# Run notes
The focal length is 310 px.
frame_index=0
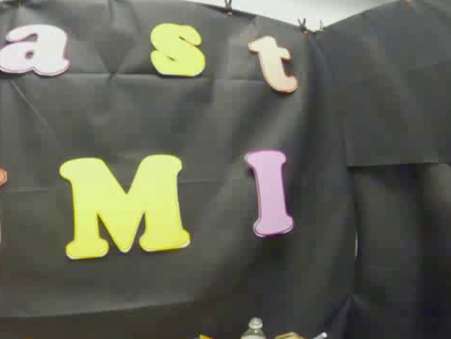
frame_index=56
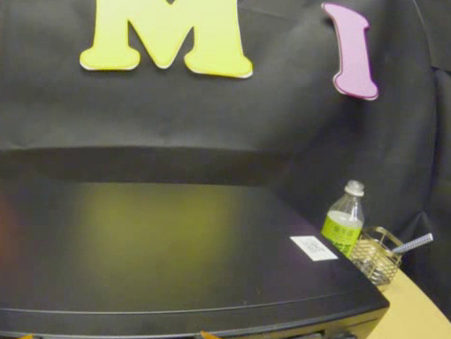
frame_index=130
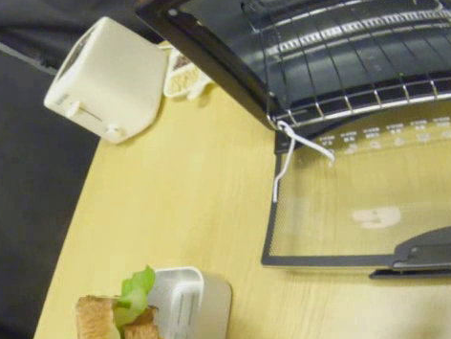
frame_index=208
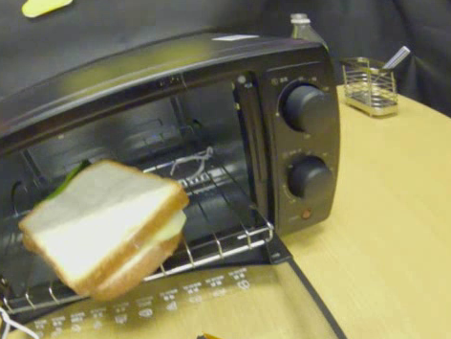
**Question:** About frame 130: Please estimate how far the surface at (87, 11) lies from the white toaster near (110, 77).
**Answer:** ~372mm.

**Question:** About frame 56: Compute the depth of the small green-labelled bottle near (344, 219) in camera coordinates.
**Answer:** ~427mm.

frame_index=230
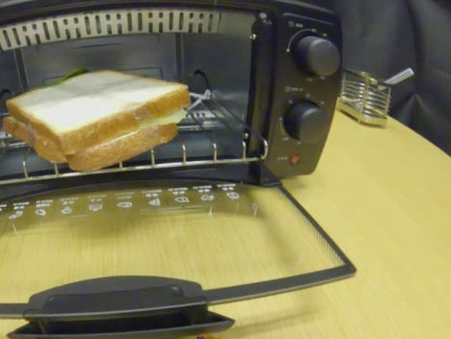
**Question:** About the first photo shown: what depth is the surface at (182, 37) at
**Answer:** ~1053mm.

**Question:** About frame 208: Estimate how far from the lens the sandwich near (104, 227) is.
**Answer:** ~178mm.

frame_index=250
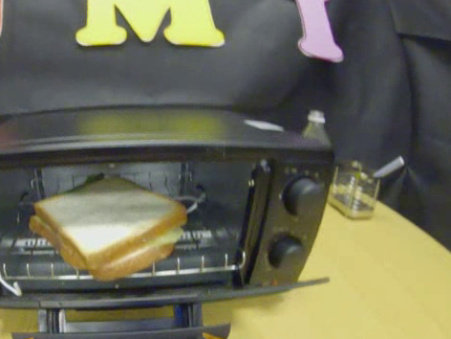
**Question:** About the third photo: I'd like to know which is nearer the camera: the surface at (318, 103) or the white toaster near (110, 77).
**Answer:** The surface at (318, 103).

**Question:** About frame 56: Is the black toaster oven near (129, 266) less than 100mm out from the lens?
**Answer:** No.

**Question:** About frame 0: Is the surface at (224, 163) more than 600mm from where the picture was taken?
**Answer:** Yes.

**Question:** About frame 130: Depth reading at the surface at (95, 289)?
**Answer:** ~342mm.

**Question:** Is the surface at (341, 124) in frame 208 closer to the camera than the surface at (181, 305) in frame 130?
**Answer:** No.

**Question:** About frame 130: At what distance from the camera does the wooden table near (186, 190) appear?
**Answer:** ~362mm.

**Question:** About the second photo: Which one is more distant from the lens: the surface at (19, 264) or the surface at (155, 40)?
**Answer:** The surface at (155, 40).

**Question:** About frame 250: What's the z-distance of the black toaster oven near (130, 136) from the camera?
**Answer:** ~219mm.

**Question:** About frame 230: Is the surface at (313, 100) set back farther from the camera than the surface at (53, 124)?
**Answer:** Yes.

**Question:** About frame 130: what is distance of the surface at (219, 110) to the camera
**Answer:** ~395mm.

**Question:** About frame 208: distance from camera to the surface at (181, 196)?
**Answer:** ~199mm.

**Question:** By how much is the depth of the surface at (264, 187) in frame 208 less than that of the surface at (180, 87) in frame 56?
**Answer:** 342mm.

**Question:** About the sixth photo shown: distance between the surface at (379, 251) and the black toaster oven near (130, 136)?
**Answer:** ~427mm.

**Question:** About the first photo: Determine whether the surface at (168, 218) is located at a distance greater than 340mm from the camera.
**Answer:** Yes.

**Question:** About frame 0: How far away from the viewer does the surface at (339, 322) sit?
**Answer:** ~1054mm.

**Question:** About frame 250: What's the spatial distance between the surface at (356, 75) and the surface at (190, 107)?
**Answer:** ~554mm.

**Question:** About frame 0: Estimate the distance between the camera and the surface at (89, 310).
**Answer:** ~654mm.

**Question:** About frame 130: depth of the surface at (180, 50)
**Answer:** ~213mm.

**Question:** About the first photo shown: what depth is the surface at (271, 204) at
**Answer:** ~989mm.

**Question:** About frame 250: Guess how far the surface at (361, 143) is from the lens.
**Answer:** ~891mm.

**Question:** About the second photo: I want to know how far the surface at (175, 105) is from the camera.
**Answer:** ~570mm.

